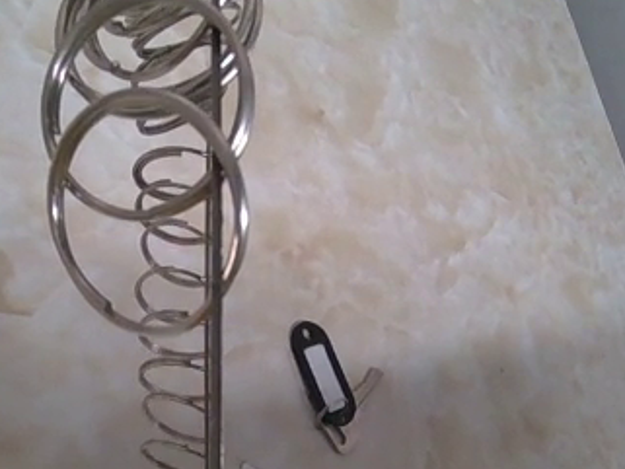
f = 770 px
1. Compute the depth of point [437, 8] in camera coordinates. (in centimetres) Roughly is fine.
55cm
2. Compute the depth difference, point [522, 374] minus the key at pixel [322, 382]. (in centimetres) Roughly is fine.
13cm
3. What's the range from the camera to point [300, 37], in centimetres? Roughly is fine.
42cm
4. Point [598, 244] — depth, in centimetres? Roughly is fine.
60cm
